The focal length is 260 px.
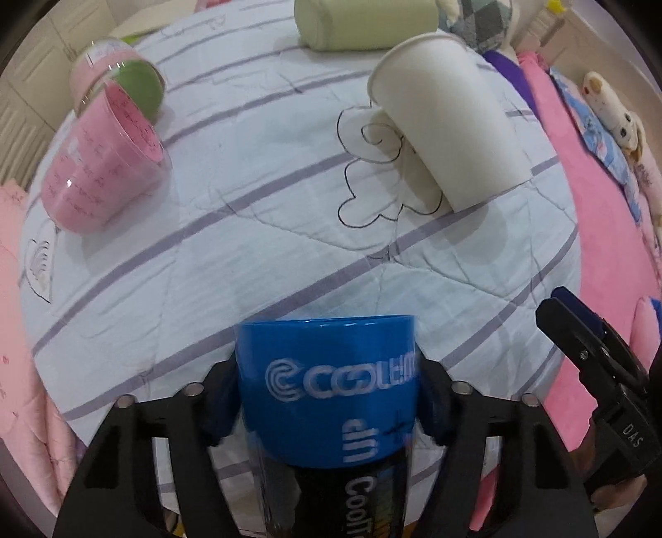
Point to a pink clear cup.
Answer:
(103, 165)

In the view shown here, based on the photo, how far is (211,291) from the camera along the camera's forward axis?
119 mm

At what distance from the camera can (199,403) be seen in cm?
6.7

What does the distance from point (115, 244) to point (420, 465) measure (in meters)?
0.224

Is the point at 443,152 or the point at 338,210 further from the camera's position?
the point at 338,210

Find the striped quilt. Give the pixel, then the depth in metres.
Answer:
(257, 231), 0.126 metres

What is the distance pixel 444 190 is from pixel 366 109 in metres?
0.079

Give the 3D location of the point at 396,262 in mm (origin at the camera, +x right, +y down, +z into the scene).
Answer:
(36, -4, 129)

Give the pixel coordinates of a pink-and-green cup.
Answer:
(120,78)

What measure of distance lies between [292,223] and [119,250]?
0.107 metres

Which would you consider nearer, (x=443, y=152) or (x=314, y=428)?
(x=314, y=428)

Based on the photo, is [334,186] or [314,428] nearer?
[314,428]

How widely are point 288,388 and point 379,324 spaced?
0.031 metres

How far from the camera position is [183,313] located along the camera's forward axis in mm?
115

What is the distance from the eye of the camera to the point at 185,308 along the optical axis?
0.116 metres

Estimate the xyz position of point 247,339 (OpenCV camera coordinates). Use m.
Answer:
(-0.024, 0.021, 0.074)

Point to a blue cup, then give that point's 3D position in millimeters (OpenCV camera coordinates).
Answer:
[331,385], at (1, 29, 62)

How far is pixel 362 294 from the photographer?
0.410 ft

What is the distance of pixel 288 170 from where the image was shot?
133 millimetres

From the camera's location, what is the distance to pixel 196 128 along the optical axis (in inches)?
5.20

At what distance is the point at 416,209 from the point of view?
13.5 centimetres

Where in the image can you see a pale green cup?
(364, 22)

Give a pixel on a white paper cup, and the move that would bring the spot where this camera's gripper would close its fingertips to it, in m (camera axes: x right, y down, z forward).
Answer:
[447, 123], offset (0.057, -0.104, -0.036)
